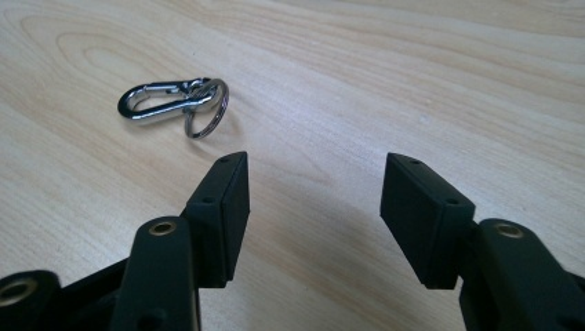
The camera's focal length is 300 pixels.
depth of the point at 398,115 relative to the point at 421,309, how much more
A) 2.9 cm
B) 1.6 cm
A)
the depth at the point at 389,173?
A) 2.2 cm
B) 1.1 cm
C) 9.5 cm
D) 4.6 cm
C)
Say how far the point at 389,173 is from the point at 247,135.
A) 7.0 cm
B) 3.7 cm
A)
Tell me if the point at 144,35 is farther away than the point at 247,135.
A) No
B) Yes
B)
